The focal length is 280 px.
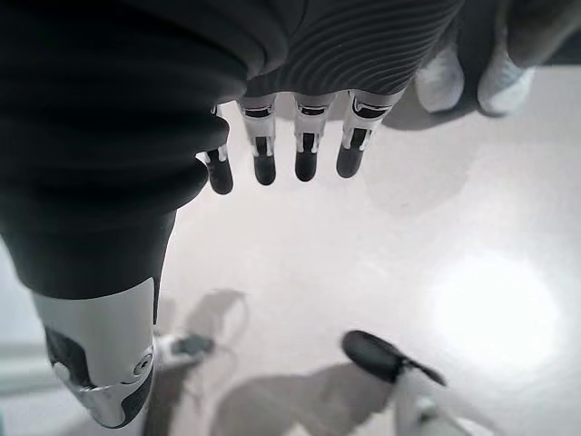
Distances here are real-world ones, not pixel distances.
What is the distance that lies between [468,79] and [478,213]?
12.74 inches

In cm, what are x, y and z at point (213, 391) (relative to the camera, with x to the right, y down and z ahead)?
(-16.3, 38.1, 63.3)

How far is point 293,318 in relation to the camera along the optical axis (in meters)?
0.634

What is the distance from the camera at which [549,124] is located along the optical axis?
0.596 metres

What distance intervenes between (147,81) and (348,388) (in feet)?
2.156

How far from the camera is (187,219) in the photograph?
2.546ft

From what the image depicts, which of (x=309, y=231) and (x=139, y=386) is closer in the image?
(x=139, y=386)

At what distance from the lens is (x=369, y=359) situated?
54.5cm

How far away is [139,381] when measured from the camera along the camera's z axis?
73 millimetres

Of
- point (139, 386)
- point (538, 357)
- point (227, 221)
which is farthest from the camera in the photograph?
point (227, 221)

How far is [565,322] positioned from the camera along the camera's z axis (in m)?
0.495

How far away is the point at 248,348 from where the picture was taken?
2.101 ft

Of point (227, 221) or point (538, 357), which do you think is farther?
point (227, 221)

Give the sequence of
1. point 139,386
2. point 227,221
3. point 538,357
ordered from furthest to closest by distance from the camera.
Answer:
point 227,221 → point 538,357 → point 139,386

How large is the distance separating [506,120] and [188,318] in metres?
0.882

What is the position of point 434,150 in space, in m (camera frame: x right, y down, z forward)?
(0.348, -0.170, 0.645)

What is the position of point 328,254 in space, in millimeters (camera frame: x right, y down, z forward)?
(100, 75, 650)

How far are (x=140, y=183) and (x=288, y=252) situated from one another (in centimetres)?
63.5

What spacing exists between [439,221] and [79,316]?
66.8cm

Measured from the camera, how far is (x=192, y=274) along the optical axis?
723mm

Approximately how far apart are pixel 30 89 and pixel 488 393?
2.277 feet

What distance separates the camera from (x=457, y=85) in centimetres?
60.9
